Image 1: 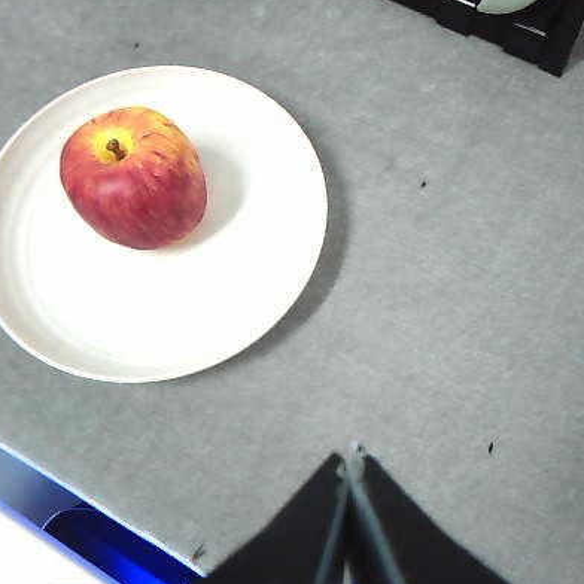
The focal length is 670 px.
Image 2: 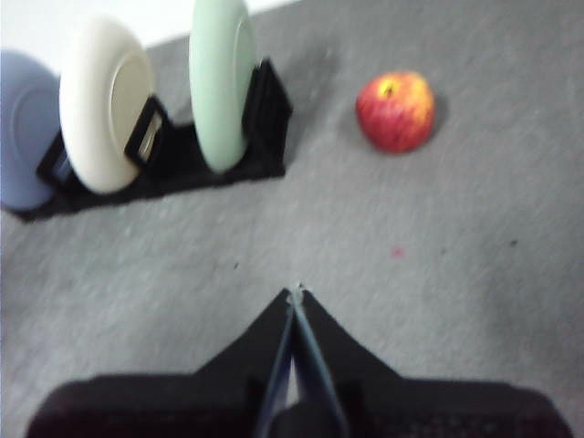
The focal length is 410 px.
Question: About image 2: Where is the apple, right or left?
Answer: right

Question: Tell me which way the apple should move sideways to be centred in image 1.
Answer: right

